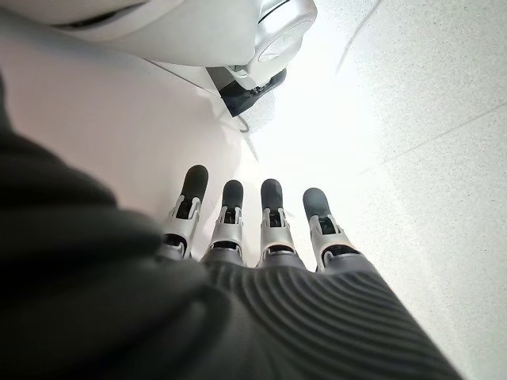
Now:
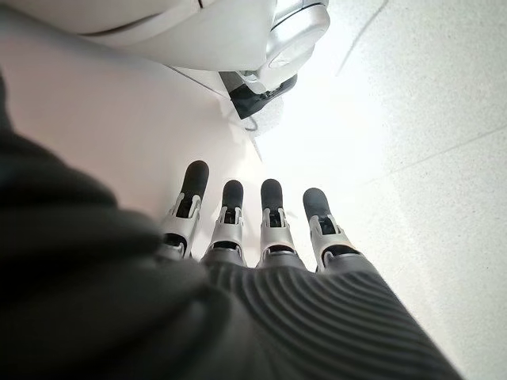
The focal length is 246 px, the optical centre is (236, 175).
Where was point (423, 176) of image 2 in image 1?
[417, 163]
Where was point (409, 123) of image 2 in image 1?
[400, 111]
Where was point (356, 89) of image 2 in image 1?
[346, 80]
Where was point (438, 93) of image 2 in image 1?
[427, 80]
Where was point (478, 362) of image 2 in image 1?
[483, 345]
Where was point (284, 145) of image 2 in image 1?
[278, 140]
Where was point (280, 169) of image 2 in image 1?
[276, 168]
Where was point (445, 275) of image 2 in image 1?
[444, 260]
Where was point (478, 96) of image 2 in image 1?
[467, 80]
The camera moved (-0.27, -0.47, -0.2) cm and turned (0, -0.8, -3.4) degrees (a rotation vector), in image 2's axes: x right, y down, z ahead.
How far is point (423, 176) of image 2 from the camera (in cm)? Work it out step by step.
Match in image 1: (417, 163)
Lens distortion: too large to triangulate
Estimated depth ≈ 53.6 cm
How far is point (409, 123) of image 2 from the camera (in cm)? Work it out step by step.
Match in image 1: (400, 111)
Lens distortion: too large to triangulate
Estimated depth ≈ 52.0 cm
